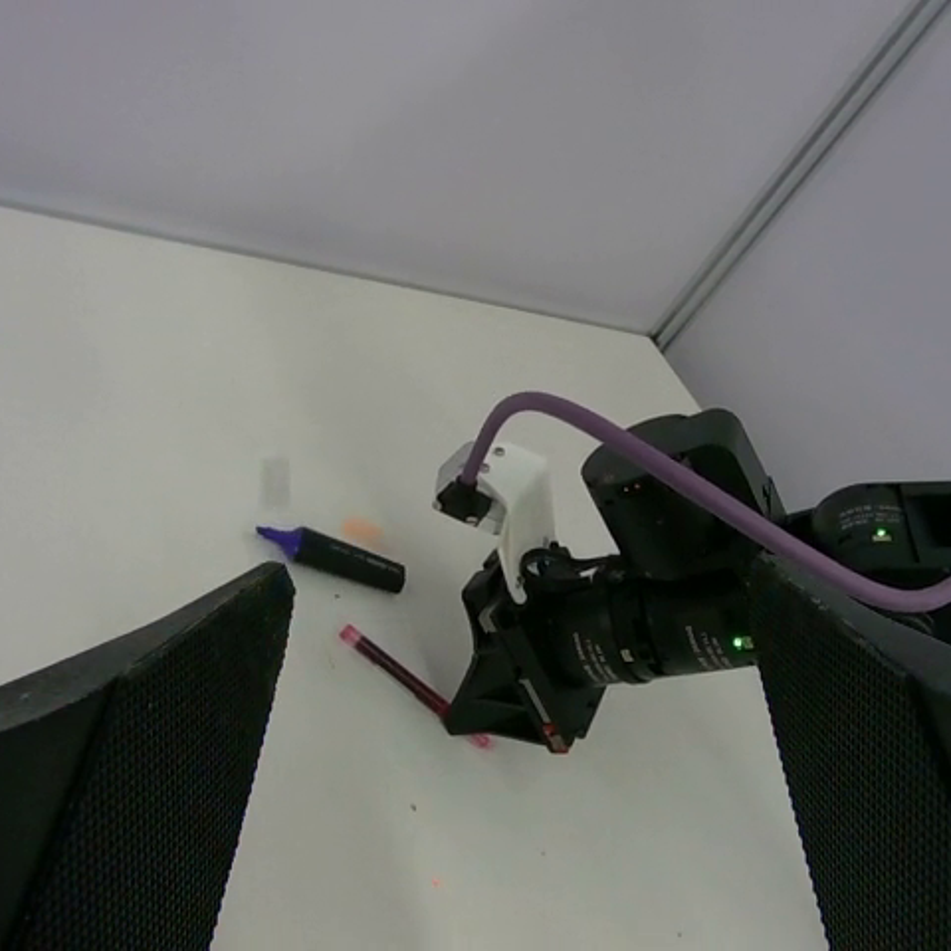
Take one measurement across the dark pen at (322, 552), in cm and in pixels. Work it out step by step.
True span ≈ 9.8 cm
Endpoints: (255, 530), (404, 579)
Span in the image = √((404 - 255)² + (579 - 530)²) = 157 px
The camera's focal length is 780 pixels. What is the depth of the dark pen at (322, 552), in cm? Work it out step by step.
Depth = focal length · true span / span in the image = 780 · 9.8 / 157 = 48.7 cm
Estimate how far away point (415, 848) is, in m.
0.406
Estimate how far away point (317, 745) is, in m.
0.415
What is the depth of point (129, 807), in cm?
9.0
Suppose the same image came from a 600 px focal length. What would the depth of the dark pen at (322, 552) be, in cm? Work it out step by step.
Depth = focal length · true span / span in the image = 600 · 9.8 / 157 = 37.5 cm
